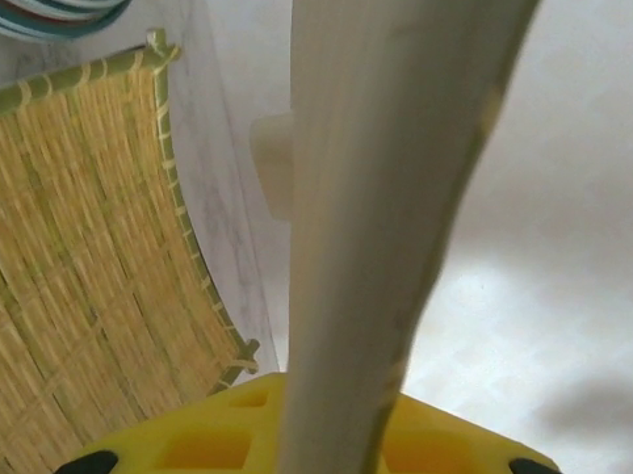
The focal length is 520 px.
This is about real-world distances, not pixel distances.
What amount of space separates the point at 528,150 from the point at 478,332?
171mm

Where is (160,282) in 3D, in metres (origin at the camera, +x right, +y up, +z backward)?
(-0.085, -0.025, -0.279)

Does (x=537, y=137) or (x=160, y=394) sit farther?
(x=537, y=137)

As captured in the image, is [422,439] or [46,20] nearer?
[422,439]

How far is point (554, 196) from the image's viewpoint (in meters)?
0.41

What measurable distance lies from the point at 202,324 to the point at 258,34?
23.4 cm

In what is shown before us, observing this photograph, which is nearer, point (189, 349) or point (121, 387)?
point (121, 387)

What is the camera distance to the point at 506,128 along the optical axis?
0.40 metres

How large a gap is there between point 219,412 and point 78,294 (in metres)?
0.17

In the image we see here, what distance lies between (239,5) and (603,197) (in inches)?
12.68

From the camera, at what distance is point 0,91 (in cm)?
17.3

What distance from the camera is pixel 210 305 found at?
325 mm

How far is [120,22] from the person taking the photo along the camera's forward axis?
11.29 inches

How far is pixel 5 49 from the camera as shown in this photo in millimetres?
206

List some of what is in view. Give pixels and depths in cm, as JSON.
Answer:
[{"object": "pale plate", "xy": [392, 191], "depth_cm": 4.1}]

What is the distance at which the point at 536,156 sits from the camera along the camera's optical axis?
1.317ft

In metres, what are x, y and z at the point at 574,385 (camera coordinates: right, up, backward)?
(0.237, -0.137, -0.472)

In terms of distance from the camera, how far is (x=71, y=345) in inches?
8.22
